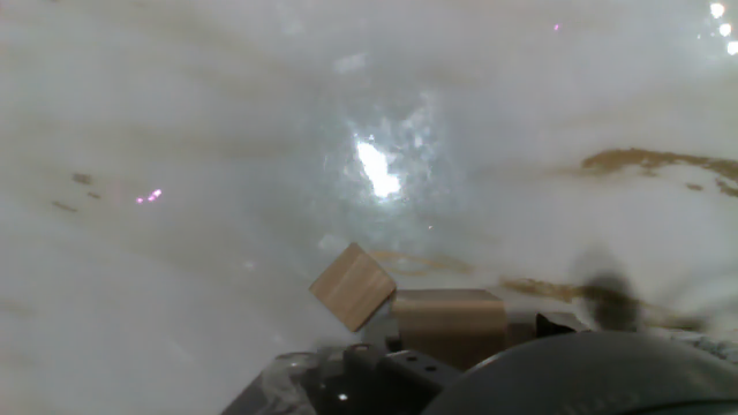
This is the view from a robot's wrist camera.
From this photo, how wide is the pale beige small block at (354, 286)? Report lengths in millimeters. ~29 millimeters
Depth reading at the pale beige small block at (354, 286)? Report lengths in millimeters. ~240 millimeters
